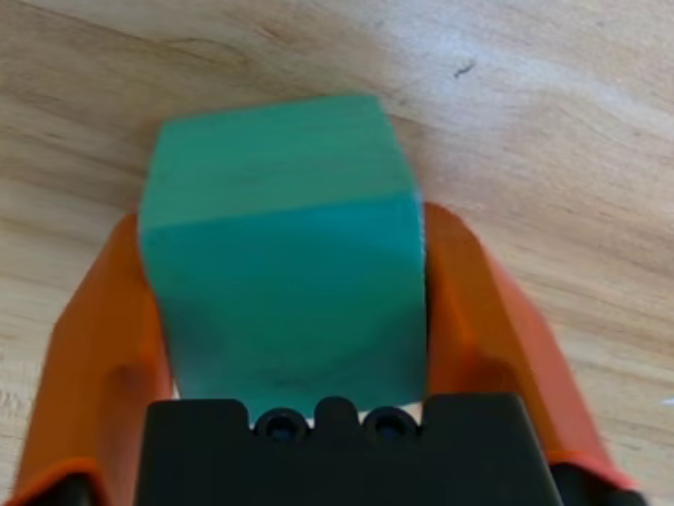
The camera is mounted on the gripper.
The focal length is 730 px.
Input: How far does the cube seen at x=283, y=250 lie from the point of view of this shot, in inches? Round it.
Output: 4 in
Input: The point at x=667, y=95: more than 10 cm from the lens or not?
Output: yes
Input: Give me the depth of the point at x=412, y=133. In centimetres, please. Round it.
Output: 14 cm
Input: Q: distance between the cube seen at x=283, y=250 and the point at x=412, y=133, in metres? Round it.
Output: 0.05 m
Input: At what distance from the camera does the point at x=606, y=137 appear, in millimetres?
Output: 146 mm
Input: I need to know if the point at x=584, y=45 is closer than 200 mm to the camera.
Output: yes
